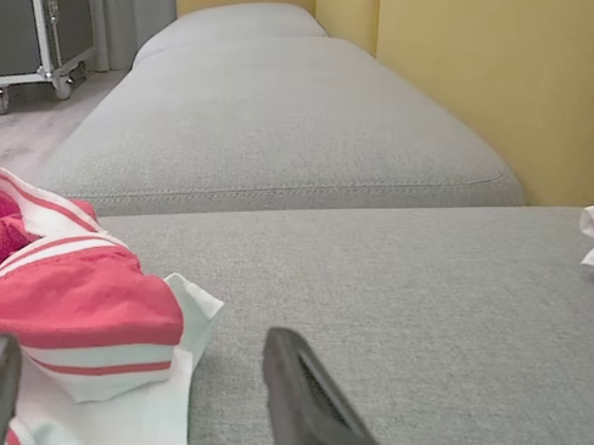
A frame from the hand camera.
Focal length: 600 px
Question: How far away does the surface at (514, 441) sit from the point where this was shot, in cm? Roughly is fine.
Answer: Maybe 25 cm.

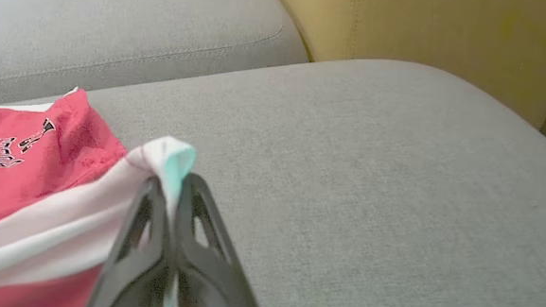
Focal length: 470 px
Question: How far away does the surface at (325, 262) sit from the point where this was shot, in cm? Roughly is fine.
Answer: Maybe 27 cm.

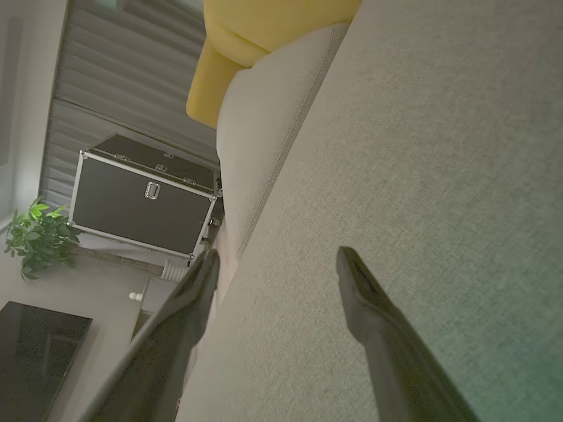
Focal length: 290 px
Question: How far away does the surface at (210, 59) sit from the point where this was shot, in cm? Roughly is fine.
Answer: Maybe 252 cm.

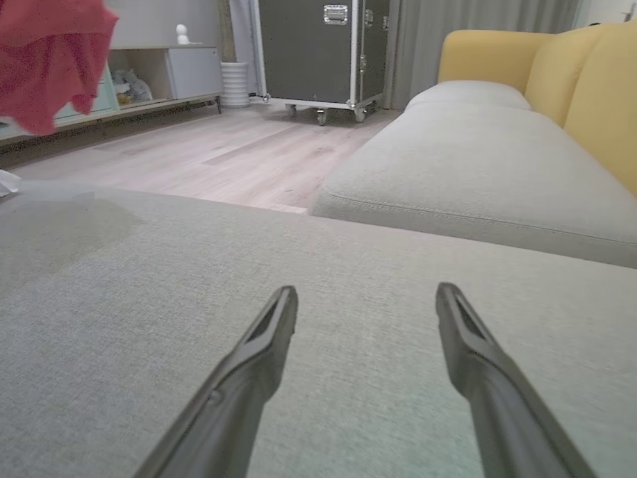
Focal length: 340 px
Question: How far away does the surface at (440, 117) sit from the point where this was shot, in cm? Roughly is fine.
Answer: Maybe 99 cm.

